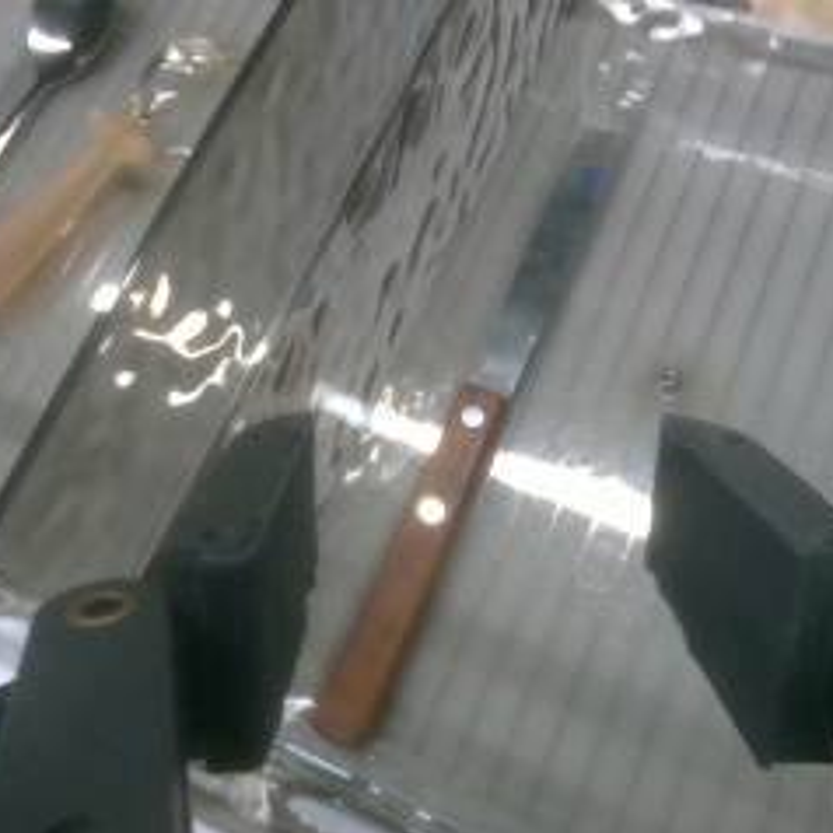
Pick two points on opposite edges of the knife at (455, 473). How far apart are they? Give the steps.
Physical size ≈ 19.8 cm
Opposite edges: (334, 740), (615, 126)
Size in the image = √((615 - 334)² + (740 - 126)²) = 675 px
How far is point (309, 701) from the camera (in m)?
0.200
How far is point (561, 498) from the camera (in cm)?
20.7
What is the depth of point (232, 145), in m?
0.176
